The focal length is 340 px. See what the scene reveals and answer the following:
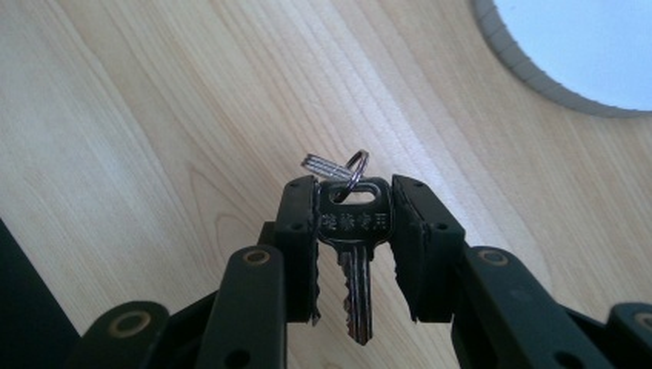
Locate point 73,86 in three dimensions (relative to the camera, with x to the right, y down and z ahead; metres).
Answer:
(-0.134, -0.052, 0.176)

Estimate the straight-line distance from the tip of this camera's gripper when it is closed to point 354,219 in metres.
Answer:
0.011

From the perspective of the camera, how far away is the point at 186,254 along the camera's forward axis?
7.04 inches

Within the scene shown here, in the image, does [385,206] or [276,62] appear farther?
[276,62]

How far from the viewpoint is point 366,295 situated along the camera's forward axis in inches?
4.04

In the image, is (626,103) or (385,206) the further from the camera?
(626,103)

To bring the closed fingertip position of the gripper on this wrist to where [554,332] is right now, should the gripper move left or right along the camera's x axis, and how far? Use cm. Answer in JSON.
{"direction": "right", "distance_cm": 2.6}

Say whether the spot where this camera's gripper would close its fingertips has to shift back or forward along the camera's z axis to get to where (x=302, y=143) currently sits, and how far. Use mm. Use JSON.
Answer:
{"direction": "forward", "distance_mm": 66}

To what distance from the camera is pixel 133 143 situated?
0.177 m

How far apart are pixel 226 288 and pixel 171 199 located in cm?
13.4

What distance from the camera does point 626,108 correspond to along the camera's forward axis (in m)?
0.165

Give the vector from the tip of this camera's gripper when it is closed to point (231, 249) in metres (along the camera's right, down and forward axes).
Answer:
(-0.059, 0.029, 0.067)

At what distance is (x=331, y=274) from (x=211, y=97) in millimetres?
114

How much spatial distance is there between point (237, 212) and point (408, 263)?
0.376 ft

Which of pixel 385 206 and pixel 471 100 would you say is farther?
pixel 471 100

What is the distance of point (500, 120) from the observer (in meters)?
0.179

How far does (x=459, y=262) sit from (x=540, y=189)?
0.136 metres

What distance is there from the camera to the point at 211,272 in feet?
0.588

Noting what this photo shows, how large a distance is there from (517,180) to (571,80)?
0.180ft

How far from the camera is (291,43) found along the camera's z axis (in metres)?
0.177

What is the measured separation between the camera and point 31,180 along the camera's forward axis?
177 mm

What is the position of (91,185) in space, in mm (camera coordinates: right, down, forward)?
(-125, 1, 177)

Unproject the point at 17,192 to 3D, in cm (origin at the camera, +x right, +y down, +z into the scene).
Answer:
(-16.4, 0.5, 17.7)

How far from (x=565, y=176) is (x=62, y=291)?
0.914 ft

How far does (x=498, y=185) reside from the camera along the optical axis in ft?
0.589
